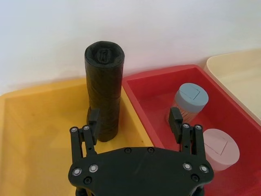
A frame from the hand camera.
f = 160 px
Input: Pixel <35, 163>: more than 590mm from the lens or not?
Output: no
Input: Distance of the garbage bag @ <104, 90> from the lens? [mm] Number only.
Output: 185
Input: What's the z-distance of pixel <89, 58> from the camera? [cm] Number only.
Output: 17
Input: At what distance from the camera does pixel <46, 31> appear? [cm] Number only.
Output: 19
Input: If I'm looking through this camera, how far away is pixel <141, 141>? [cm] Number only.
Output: 23
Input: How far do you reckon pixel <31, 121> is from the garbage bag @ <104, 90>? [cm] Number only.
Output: 17
